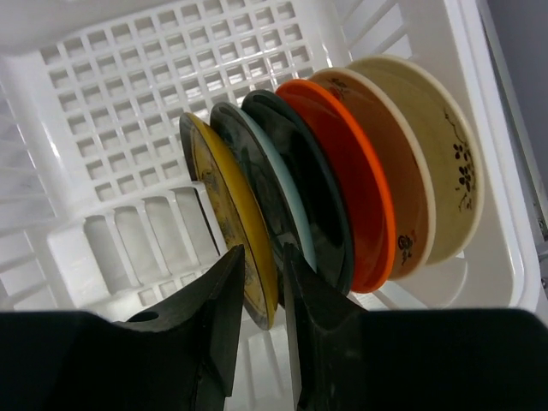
Follow the gripper's pointing line: does it get within 3 cm of the dark plate at column 300, row 171? (Y/N)

Y

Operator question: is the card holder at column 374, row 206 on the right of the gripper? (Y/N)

No card holder visible

Camera view: the rack at column 129, row 86 left or right of the gripper?

Left

